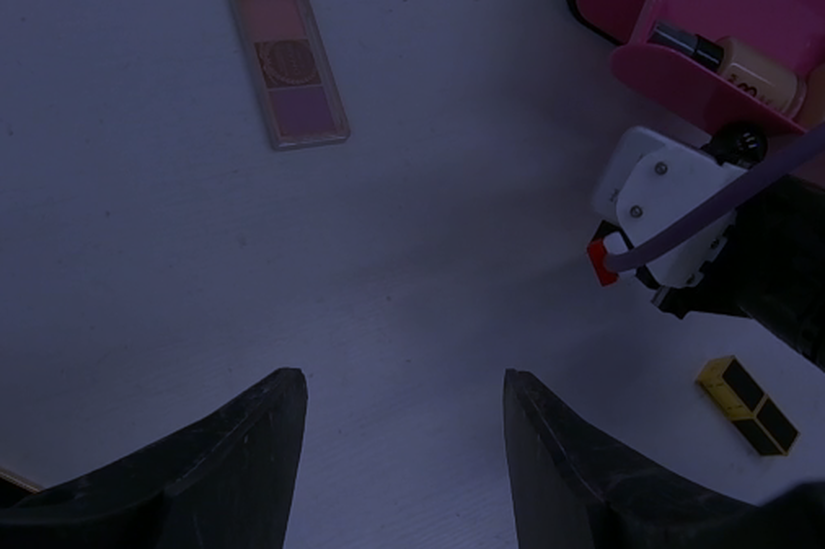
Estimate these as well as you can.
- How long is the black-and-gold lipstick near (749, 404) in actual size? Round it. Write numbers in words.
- eight centimetres
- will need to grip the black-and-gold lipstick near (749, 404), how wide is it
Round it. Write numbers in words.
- three centimetres
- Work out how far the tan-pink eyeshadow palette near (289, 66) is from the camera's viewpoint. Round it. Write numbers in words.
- thirty-nine centimetres
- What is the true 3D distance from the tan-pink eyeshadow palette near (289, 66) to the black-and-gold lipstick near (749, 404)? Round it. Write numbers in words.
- thirty-seven centimetres
